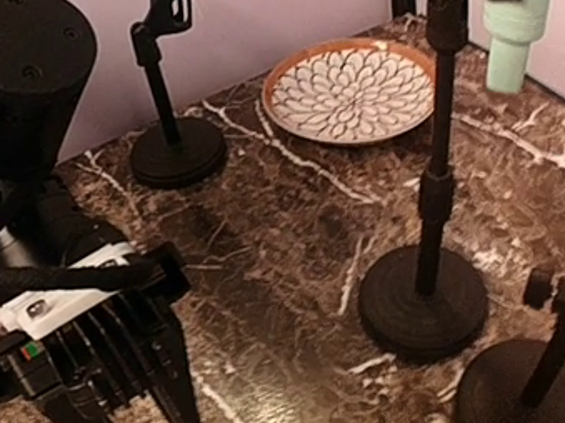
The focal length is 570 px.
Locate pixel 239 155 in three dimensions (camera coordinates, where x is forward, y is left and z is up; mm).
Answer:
(630, 48, 62)

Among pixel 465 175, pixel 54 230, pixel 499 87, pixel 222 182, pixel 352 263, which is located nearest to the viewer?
pixel 54 230

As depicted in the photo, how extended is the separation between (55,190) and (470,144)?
0.470 meters

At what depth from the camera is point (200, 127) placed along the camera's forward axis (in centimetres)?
64.9

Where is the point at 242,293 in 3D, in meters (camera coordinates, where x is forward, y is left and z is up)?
(0.498, 0.034, -0.072)

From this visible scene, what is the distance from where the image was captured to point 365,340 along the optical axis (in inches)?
17.74

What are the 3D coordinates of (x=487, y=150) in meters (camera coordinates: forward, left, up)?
(0.586, -0.221, 0.062)

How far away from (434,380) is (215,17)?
1.718 ft

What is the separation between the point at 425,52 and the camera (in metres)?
0.726

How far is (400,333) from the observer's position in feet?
1.420

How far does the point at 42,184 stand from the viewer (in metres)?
0.232

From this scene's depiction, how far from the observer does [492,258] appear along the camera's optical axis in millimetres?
489

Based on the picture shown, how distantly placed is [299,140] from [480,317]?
292 mm

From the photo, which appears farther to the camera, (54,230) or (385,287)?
(385,287)

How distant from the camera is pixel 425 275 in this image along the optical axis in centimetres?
43.2

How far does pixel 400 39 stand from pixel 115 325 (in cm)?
70.2

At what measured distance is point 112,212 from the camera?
0.591 m

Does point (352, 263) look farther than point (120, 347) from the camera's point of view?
Yes

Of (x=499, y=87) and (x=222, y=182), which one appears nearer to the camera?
(x=499, y=87)

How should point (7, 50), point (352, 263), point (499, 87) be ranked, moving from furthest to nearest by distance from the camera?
point (352, 263), point (499, 87), point (7, 50)

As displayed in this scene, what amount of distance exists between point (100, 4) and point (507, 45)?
1.702 feet

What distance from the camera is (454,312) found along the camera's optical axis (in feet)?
1.429

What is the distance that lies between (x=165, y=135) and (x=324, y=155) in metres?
0.177
